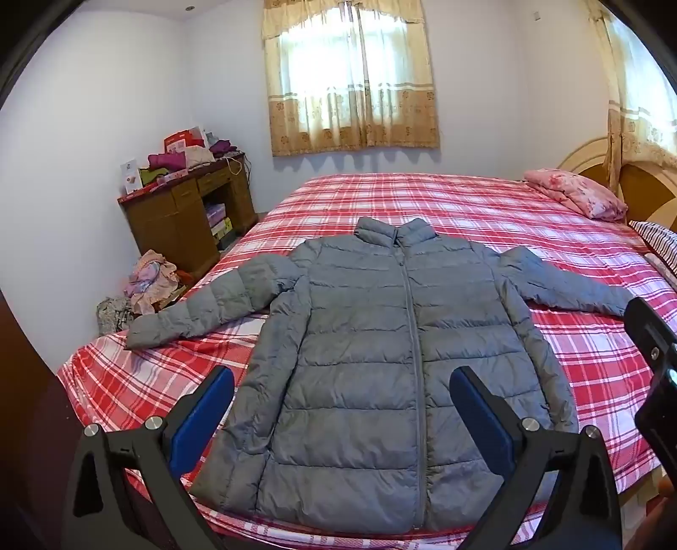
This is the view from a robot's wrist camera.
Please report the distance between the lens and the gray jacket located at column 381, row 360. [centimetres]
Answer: 33.9 cm
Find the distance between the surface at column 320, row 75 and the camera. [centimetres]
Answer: 163.3 cm
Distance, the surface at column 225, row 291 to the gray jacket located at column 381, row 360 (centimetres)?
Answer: 33.4 cm
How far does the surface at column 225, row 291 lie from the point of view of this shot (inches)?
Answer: 19.1 in
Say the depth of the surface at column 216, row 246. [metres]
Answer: 1.994 m
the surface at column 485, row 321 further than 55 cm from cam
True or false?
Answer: false
